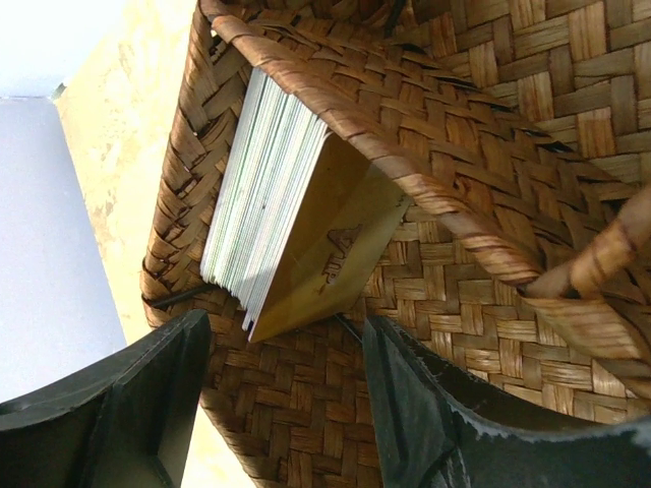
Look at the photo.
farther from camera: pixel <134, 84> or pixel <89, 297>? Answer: Pixel <89, 297>
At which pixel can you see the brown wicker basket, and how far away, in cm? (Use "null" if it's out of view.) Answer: <522, 112>, 13.0 cm
